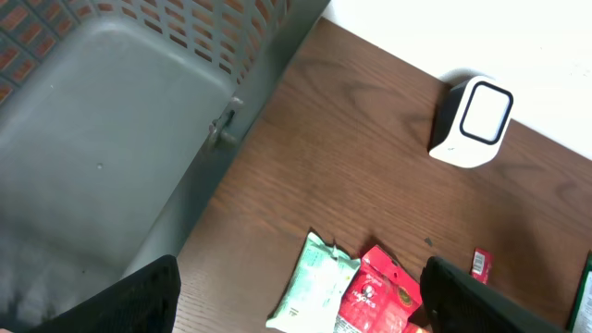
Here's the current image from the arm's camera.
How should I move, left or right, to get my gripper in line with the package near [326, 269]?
right
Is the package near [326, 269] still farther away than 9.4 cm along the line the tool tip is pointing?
yes
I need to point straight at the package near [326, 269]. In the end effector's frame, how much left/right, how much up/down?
right 3.7 cm and down 22.6 cm
